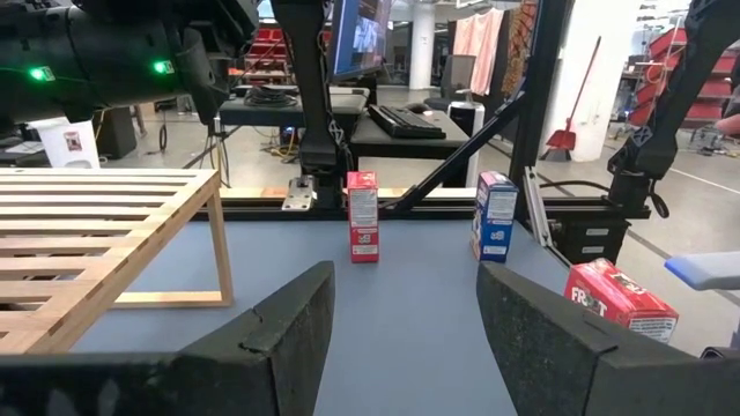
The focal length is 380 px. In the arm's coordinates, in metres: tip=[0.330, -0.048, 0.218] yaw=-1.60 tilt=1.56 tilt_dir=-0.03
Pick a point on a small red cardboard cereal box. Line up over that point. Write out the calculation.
Small red cardboard cereal box: pixel (599, 288)
Where the gripper would land: below the picture
Gap right in the picture ≈ 0.177 m
Gap up in the picture ≈ 0.165 m
Picture right, in the arm's axes = (cos(yaw), sin(yaw)) = (cos(-1.60), sin(-1.60)) = (-0.029, -1.000)
Picture up, in the arm's axes = (-sin(yaw), cos(yaw)) = (1.000, -0.029)
Move = gap right * picture right + gap up * picture up = 0.177 * (-0.029, -1.000) + 0.165 * (1.000, -0.029) = (0.160, -0.182) m
New position = tip + move = (0.330, -0.048) + (0.160, -0.182) = (0.490, -0.230) m
Length of the move = sqrt(0.160^2 + (-0.182)^2) = 0.242 m
Already lined up (within 0.02 m)? 0.242 >= 0.02, so no
